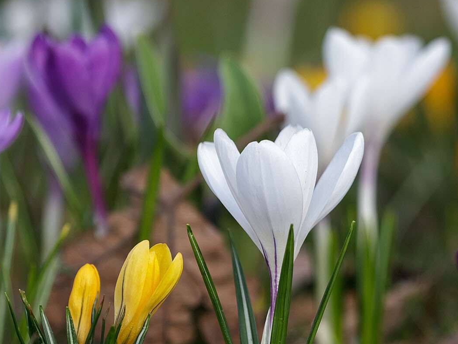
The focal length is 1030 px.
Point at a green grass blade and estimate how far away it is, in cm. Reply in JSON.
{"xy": [224, 338], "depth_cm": 35.9}
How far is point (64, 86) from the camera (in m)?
0.452
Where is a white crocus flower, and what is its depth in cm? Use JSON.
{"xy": [276, 199], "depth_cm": 34.3}
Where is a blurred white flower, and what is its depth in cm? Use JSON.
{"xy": [380, 90], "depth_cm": 48.6}
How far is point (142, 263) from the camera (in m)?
0.357
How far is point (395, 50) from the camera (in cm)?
47.9
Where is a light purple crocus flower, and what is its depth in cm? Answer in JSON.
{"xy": [80, 94], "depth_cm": 45.6}
